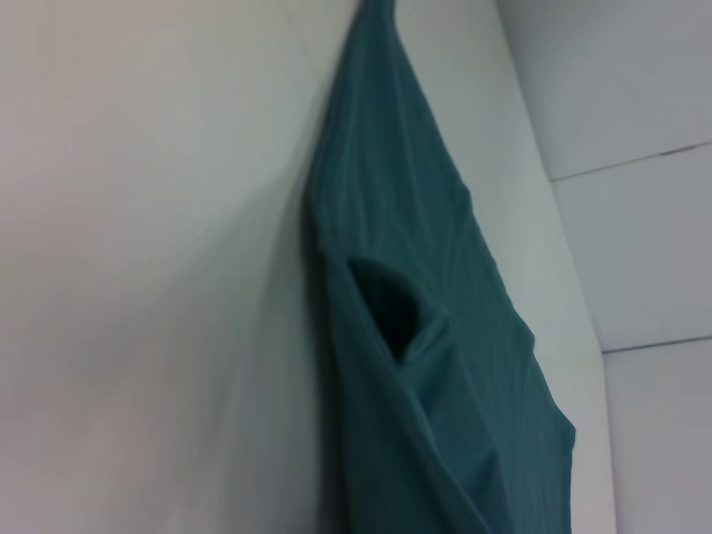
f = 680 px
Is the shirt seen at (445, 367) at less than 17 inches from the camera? yes
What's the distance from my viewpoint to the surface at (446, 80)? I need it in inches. approx. 22 inches
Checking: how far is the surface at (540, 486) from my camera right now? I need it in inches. approx. 23 inches
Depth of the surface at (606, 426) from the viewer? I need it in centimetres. approx. 106 centimetres
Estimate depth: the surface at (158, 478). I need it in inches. approx. 7 inches
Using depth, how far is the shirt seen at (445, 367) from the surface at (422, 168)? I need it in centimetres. approx. 19 centimetres
